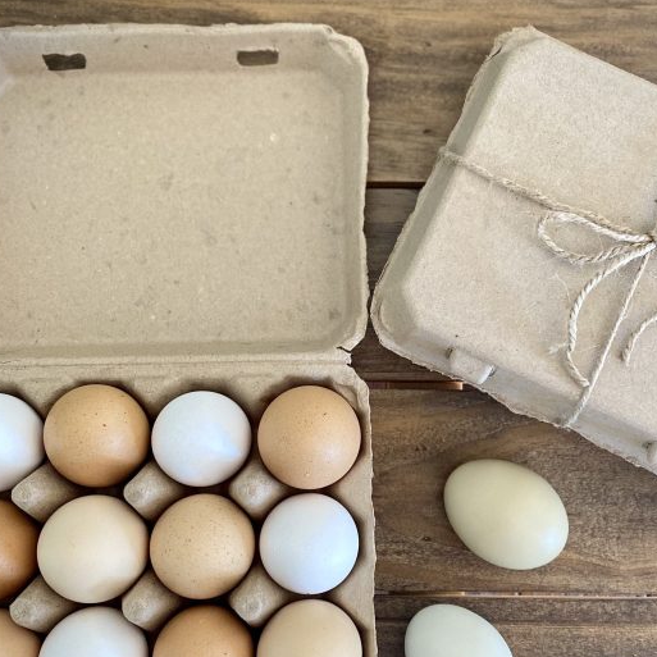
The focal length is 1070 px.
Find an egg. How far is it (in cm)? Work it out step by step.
Location: (506, 514)
Endpoints: (450, 477), (561, 551)
Apparent size = √((561 − 450)² + (551 − 477)²) = 133 px
Physical size ≈ 5.6 cm
Distance from the camera = focal length × physical size / apparent size = 1070 × 5.6 / 133 = 45.1 cm
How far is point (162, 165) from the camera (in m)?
0.475
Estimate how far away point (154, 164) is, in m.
0.475
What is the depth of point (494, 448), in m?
0.469
